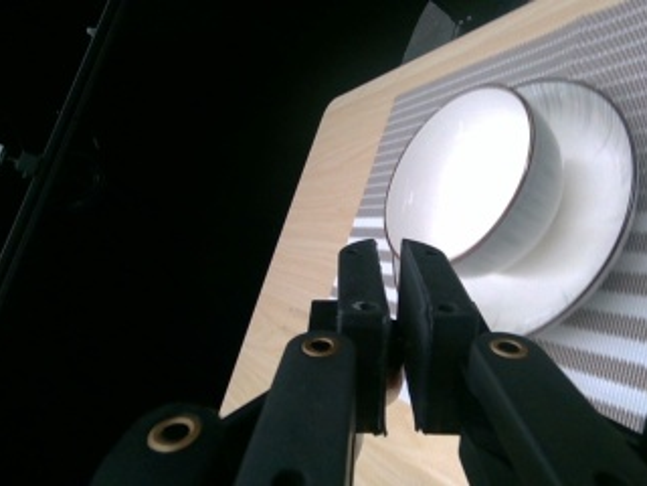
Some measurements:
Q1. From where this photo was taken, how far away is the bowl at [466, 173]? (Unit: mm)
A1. About 261 mm.

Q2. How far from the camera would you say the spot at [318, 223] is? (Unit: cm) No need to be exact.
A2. About 56 cm.

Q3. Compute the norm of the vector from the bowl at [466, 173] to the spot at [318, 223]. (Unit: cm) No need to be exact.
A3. About 31 cm.

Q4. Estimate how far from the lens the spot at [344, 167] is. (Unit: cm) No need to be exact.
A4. About 55 cm.

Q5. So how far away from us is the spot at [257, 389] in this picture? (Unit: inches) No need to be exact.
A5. About 21 in.

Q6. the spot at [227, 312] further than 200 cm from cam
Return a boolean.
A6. False

